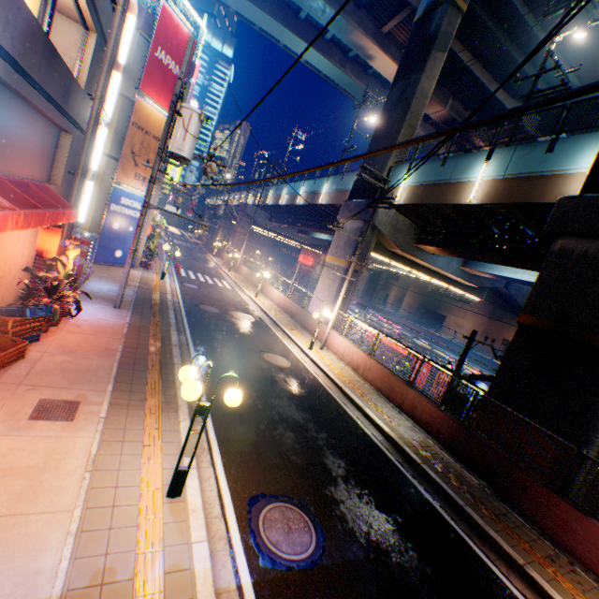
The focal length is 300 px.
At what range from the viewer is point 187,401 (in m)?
7.41

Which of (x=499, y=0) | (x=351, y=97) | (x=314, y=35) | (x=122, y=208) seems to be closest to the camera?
(x=122, y=208)

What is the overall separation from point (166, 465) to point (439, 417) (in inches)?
347

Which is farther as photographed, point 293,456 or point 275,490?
point 293,456

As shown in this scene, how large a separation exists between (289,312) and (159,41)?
16.8 meters

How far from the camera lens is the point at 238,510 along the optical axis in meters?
5.23

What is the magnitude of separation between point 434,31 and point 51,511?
26.5 m

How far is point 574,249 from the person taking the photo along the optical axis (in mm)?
9555

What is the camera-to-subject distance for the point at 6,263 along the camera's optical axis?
23.7 feet

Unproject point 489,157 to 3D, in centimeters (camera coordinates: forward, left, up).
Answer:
(1366, -868, 647)

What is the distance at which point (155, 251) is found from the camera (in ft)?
67.4

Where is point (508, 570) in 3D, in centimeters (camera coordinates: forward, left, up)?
(609, -425, -551)

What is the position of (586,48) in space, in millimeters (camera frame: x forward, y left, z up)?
(20484, -19620, 17188)

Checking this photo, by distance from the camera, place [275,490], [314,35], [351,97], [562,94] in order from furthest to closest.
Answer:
[351,97] → [314,35] → [275,490] → [562,94]

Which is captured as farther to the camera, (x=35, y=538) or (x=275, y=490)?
(x=275, y=490)

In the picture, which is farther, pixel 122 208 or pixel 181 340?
pixel 122 208

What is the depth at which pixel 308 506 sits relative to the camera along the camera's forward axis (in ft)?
19.2

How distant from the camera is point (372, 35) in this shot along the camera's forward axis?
25.1 metres

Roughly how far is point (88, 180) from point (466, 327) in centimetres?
5968

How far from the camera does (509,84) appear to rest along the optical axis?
82.7 ft

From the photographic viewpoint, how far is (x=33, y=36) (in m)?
5.65

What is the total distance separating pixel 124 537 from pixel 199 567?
3.53ft

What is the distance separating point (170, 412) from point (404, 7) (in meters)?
31.7
